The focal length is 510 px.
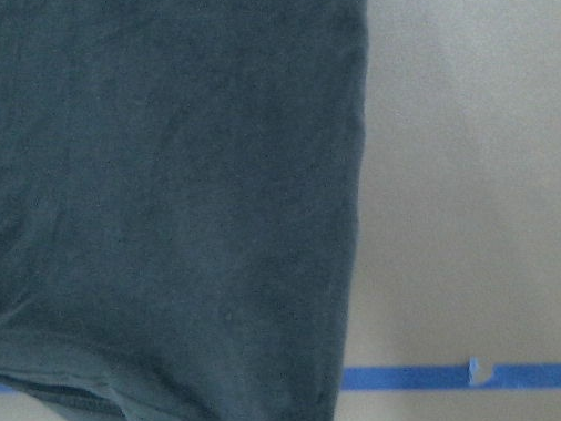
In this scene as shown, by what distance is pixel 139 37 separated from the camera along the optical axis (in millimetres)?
251

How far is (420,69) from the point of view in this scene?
23.1 centimetres

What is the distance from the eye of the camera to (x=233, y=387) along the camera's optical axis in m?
0.200

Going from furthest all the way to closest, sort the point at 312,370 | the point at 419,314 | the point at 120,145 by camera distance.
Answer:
the point at 120,145, the point at 419,314, the point at 312,370

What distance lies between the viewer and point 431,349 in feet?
0.704

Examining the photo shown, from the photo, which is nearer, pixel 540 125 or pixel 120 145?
pixel 540 125

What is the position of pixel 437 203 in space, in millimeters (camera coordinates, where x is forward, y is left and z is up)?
(222, -68, 3)

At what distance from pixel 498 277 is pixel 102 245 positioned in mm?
174

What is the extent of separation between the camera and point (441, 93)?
22.8 centimetres

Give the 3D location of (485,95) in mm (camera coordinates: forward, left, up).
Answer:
(224, -90, 50)

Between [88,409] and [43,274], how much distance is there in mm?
64

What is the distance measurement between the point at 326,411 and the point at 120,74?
180 millimetres

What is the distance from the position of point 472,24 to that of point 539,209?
3.45 inches

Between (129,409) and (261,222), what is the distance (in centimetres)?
9.3

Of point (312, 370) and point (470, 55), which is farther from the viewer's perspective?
point (470, 55)

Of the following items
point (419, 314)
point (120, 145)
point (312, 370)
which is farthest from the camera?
point (120, 145)

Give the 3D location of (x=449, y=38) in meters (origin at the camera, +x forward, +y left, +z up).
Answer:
(0.231, -0.077, 0.078)

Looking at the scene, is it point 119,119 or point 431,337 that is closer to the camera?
point 431,337

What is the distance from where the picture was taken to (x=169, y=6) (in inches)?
9.83

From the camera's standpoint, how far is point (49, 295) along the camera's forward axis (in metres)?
0.234

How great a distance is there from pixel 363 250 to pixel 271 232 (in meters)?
0.041

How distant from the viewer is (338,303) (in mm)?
210

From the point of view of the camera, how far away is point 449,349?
21.3 centimetres
